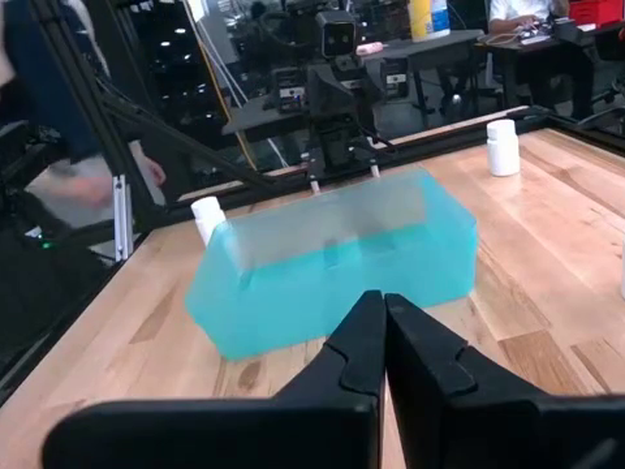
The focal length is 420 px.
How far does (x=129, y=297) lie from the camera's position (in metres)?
0.55

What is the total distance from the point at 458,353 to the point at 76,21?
789 millimetres

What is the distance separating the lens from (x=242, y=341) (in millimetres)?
368

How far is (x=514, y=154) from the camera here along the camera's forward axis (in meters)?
0.55

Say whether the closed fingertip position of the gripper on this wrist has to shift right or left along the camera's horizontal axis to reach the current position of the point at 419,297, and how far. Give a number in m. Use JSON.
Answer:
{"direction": "right", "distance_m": 0.072}

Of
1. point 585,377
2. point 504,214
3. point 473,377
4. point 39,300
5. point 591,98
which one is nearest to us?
point 473,377

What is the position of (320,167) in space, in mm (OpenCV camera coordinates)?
(17, -117, 737)

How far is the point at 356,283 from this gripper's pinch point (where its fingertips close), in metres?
0.24

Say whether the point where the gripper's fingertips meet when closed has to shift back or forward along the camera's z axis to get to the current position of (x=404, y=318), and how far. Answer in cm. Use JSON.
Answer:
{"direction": "back", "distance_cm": 2.2}

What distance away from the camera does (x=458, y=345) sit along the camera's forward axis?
2.85 inches

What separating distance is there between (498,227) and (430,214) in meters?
0.08

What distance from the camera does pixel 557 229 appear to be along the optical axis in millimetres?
405

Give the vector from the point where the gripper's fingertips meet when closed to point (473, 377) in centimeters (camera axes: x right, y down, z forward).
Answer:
(0.4, 0.3, -4.7)

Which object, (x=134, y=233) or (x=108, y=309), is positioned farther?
(x=134, y=233)

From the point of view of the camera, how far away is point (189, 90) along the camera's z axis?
337.9cm

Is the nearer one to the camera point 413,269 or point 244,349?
point 413,269

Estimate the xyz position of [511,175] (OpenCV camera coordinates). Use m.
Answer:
(0.272, -0.081, 0.555)

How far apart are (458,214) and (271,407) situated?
0.36m

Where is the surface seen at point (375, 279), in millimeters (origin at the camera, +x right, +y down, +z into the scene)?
(52, 37, 342)

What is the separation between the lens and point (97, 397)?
15.15 inches

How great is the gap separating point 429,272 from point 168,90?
11.426 ft

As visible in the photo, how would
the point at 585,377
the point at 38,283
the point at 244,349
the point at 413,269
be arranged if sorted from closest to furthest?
1. the point at 585,377
2. the point at 413,269
3. the point at 244,349
4. the point at 38,283

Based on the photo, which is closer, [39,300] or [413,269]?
[413,269]

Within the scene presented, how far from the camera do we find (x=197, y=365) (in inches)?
15.10

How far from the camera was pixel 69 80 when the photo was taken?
0.67 metres

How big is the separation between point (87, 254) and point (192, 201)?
0.21m

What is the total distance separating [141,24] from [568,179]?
353.6 cm
